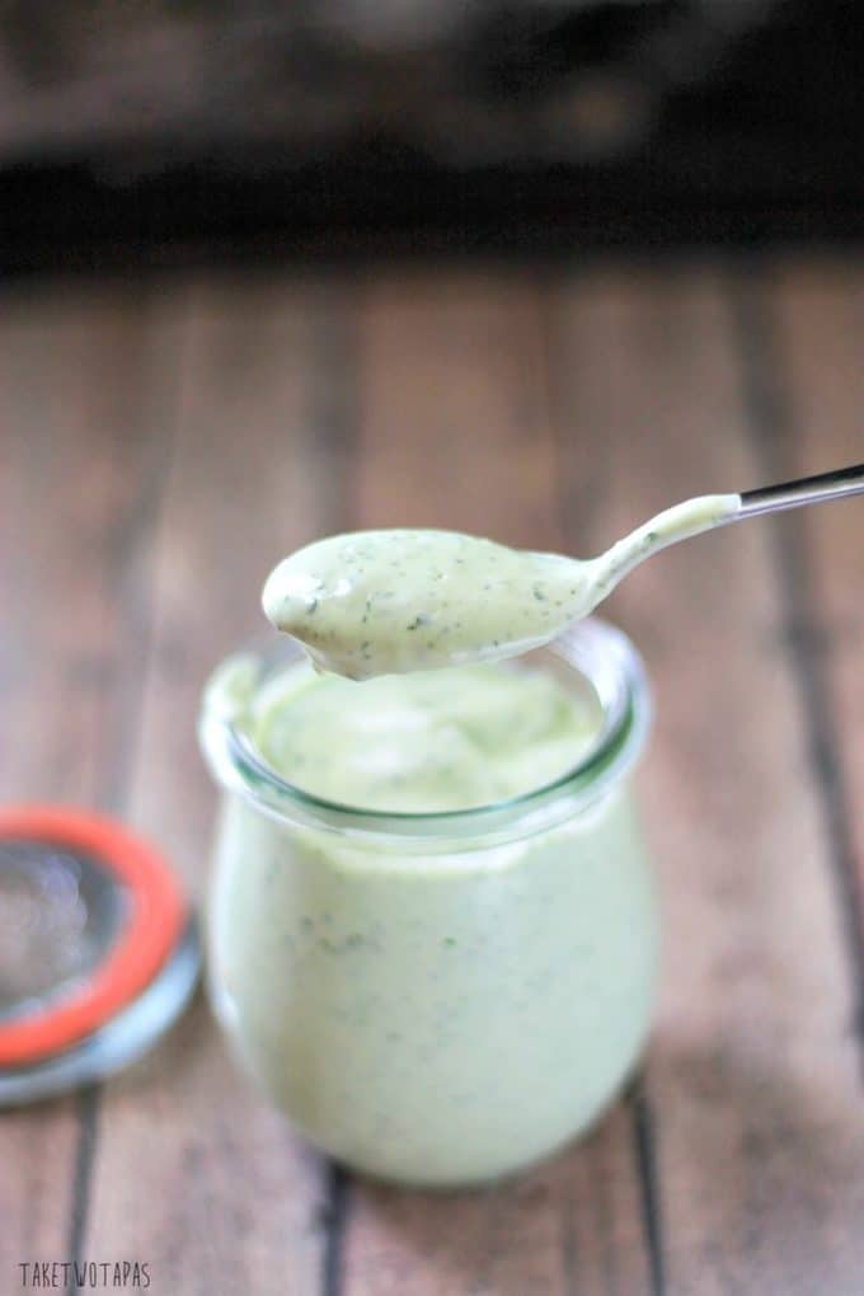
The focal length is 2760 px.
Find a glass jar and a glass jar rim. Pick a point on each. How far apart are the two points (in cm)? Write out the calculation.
Glass jar: pixel (438, 943), depth ≈ 42.4 cm
Glass jar rim: pixel (466, 823), depth ≈ 41.5 cm
Gap in the image plane ≈ 1.9 cm
Depth gap = 42.4 - 41.5 = 0.9 cm
Straight-line distance = √(gap in the image plane² + depth gap²) = √(1.9² + 0.9²) = 2.1 cm
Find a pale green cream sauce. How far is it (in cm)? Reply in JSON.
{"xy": [450, 592], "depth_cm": 40.8}
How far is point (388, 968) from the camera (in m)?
0.426
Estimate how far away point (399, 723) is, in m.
0.448
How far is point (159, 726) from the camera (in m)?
0.569
